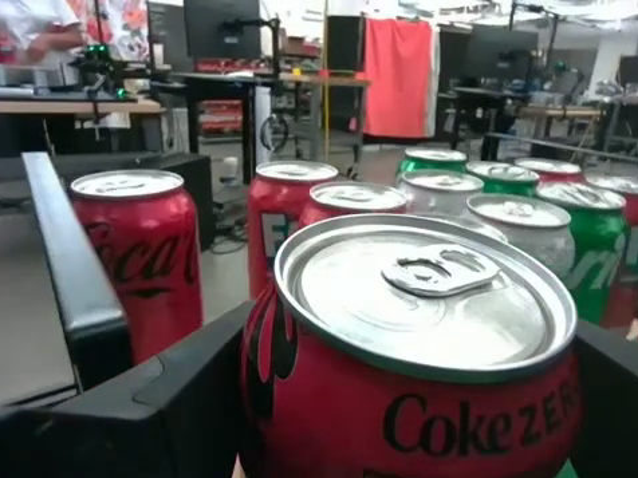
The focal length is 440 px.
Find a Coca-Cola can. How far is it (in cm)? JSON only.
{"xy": [342, 198], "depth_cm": 23.4}
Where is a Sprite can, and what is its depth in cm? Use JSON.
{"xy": [508, 180], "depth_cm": 30.1}
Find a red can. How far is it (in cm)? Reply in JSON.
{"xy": [133, 205], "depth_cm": 21.0}
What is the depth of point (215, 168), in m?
3.802
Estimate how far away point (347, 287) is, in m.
0.072
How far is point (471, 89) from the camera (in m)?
3.881
